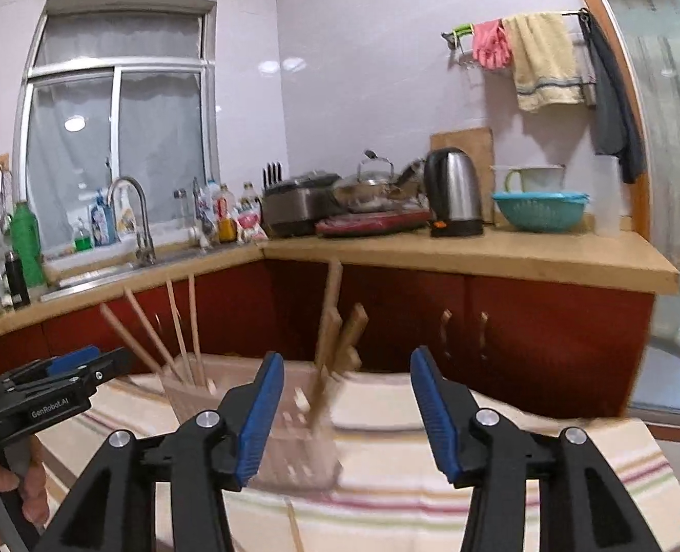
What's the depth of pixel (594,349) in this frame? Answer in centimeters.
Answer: About 40.6cm
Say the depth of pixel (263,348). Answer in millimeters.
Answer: About 1090mm
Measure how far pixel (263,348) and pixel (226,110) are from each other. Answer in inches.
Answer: About 49.6in
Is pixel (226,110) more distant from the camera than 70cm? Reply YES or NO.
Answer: YES
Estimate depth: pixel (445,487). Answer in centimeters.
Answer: About 27.0cm
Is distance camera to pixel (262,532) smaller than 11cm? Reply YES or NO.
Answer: NO
